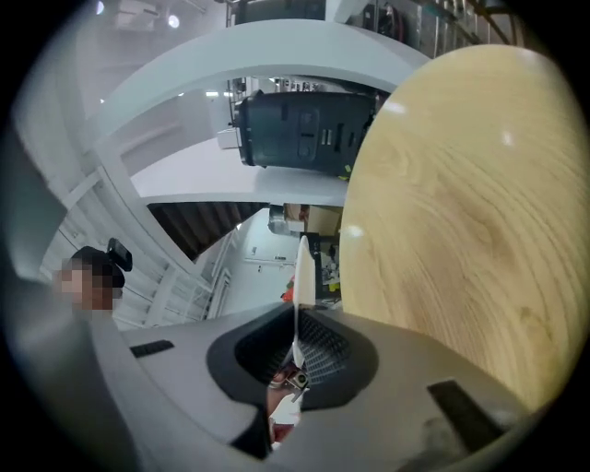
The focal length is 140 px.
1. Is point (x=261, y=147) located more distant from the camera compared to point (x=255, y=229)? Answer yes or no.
No.
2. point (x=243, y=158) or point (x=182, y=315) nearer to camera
point (x=243, y=158)
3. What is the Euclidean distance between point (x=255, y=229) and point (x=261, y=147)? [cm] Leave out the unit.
354.1
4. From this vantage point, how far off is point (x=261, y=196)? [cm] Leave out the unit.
99.6
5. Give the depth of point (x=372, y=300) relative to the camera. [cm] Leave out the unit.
23.8
